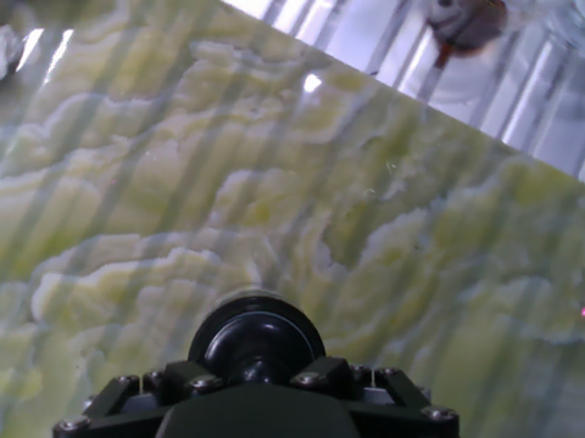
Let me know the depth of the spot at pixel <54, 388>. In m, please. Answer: 0.347 m.
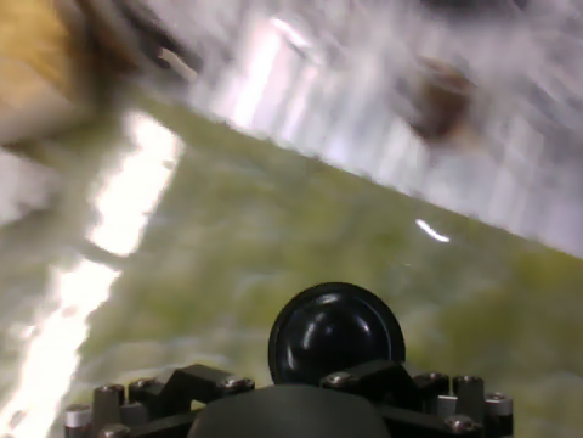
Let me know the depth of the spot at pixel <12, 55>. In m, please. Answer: 0.398 m.
